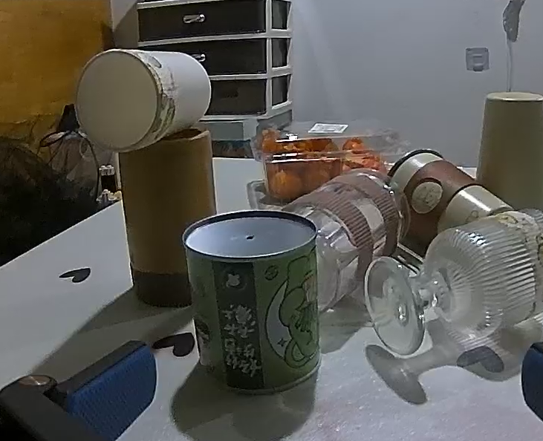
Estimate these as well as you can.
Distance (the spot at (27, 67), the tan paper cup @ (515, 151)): 116 centimetres.
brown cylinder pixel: (168, 217)
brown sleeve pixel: (353, 220)
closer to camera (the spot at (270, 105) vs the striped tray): Striped tray not found.
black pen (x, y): Not found.
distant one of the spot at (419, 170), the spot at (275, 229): The spot at (419, 170).
